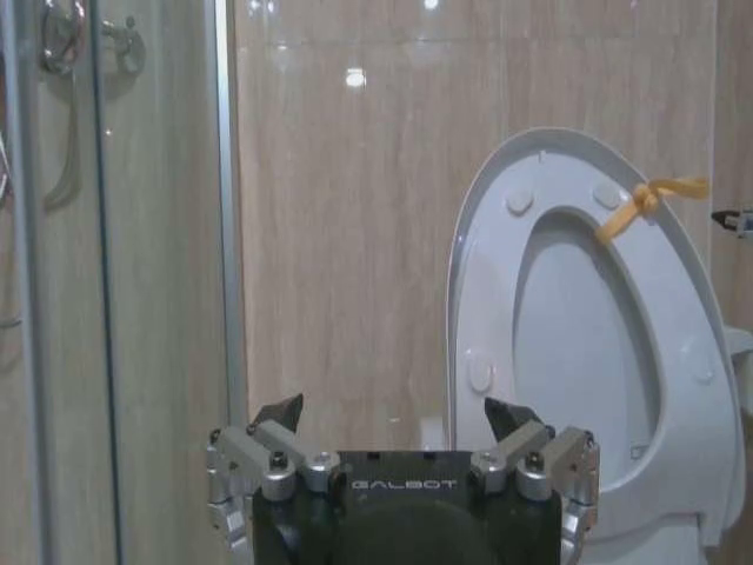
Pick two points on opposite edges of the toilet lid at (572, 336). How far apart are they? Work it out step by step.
True size ≈ 37.3 cm
Opposite edges: (447, 336), (722, 336)
Size in the image = 722 − 447 = 275 px
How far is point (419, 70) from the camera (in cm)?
83.0
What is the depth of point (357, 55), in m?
0.827
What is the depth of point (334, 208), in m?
0.829
